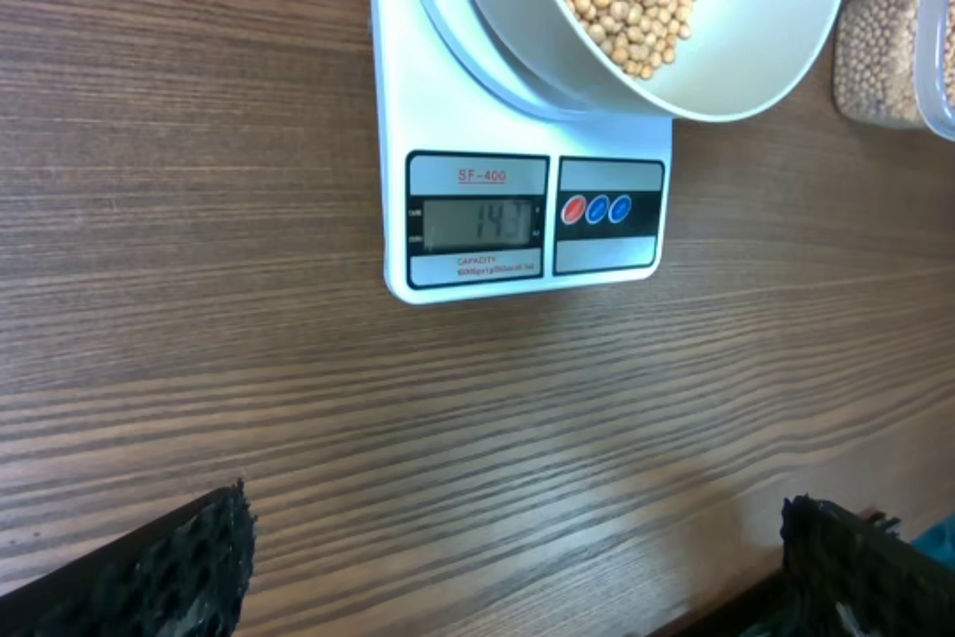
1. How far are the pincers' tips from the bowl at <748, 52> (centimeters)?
22.0cm
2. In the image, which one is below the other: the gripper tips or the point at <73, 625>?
the point at <73, 625>
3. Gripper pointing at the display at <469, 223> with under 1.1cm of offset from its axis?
no
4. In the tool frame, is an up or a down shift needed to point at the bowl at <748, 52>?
up
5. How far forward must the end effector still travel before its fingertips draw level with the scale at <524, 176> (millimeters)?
182mm
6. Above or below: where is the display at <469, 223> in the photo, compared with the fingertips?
above
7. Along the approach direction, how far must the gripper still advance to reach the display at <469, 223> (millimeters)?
164mm
